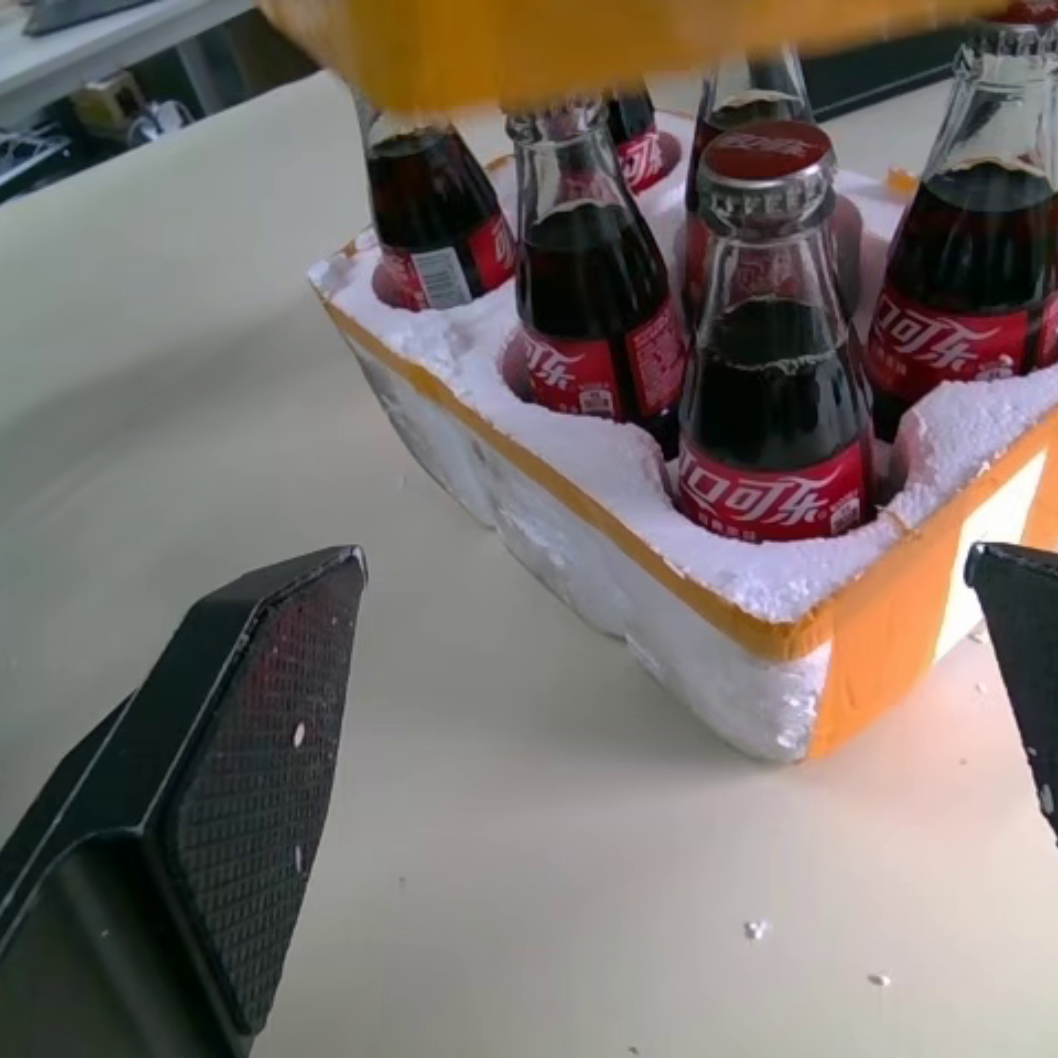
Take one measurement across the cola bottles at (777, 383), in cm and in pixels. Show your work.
Real size ~ 9.7 cm
Edge pixels: (765, 541), (800, 115)
Size in the image = sqrt((800 - 765)**2 + (541 - 115)**2) = 427 px
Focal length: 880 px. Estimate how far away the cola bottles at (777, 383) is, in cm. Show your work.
Distance from the camera = focal length * real size / size in the image = 880 * 9.7 / 427 = 20.0 cm
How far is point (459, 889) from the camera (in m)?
0.271
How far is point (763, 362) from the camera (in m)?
0.192
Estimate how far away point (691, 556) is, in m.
0.213
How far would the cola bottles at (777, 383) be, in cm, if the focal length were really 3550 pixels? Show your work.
Distance from the camera = focal length * real size / size in the image = 3550 * 9.7 / 427 = 80.6 cm
